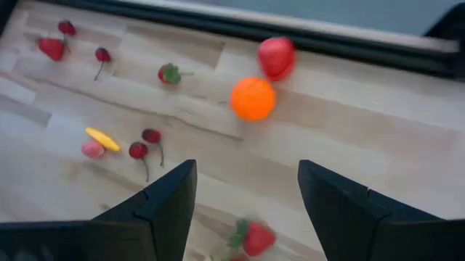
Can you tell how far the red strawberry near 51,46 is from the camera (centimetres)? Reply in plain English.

The red strawberry near 51,46 appears at a camera distance of 37.8 centimetres.

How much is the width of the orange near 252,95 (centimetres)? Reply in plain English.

The estimated width of the orange near 252,95 is 5.0 centimetres.

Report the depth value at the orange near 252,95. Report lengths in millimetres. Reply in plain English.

The depth of the orange near 252,95 is 261 millimetres.

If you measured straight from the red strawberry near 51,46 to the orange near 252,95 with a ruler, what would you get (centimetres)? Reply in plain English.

Straight-line distance, the red strawberry near 51,46 to the orange near 252,95: 34.9 centimetres.

